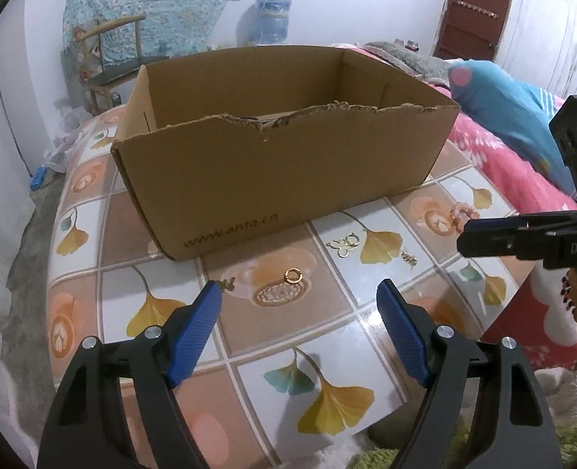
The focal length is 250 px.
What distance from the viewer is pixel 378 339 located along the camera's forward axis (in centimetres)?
15.5

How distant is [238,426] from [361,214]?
0.206m

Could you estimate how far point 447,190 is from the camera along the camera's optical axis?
0.265 m

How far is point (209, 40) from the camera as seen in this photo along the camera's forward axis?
1289 millimetres

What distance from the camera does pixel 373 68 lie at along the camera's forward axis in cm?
26.3

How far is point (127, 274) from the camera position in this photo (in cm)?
16.9

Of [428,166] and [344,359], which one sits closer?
[344,359]

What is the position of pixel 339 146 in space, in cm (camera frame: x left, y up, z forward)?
(-3.4, 6.0, 15.7)

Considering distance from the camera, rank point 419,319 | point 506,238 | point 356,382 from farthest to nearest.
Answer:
1. point 356,382
2. point 506,238
3. point 419,319

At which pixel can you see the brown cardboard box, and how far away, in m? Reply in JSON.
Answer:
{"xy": [286, 167], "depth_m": 0.153}

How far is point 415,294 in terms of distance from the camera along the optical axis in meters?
0.178

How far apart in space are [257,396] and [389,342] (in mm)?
98

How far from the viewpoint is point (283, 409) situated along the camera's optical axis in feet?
0.406

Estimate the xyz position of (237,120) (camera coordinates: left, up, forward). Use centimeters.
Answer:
(2.6, 5.6, 11.0)

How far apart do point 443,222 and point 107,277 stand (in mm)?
336

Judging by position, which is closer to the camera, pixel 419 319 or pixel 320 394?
pixel 419 319

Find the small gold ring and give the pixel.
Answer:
[293, 275]

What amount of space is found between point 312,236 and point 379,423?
15.9cm

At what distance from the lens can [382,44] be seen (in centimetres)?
58.0
